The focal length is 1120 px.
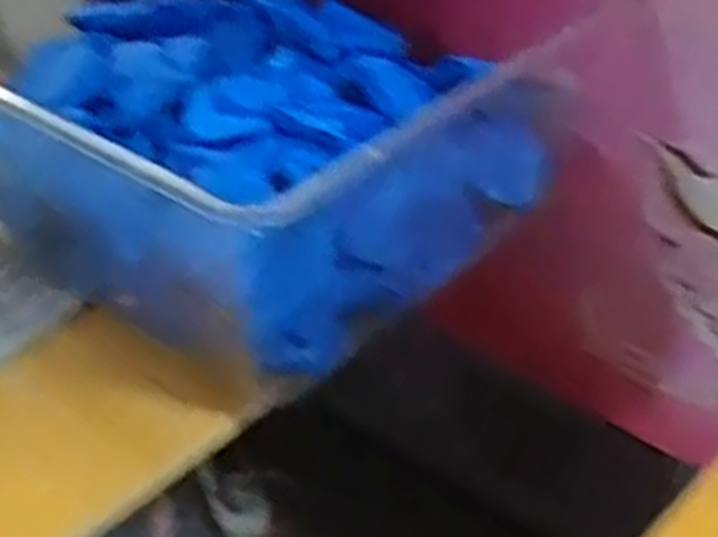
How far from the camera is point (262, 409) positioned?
569 mm

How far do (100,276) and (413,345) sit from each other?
567 mm

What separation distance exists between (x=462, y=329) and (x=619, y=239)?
392mm

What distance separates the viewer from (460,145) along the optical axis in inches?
23.18

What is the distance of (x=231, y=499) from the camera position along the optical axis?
46.36 inches

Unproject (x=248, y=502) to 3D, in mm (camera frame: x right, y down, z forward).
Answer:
(-116, 247, 1185)

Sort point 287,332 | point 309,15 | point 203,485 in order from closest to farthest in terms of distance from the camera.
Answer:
point 287,332 → point 309,15 → point 203,485

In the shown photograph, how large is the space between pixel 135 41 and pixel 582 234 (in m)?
0.367

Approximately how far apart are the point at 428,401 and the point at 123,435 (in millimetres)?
517

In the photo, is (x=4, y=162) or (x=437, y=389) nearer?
(x=4, y=162)

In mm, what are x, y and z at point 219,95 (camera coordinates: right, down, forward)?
(-81, -101, 651)

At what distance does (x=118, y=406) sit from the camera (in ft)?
2.339

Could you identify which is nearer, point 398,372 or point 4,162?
point 4,162

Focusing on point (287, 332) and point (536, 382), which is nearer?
point (287, 332)

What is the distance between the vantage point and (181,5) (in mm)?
757

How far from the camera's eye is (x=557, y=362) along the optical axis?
1.183 meters

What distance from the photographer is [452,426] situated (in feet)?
3.910

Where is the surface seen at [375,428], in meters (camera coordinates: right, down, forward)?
(0.017, 0.170, 1.199)

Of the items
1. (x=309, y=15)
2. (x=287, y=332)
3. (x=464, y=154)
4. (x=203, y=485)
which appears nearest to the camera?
(x=287, y=332)

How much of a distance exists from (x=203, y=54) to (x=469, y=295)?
57.2 centimetres

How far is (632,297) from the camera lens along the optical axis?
82.9 centimetres

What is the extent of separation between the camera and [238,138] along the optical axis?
23.76 inches

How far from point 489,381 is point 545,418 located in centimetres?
6.8
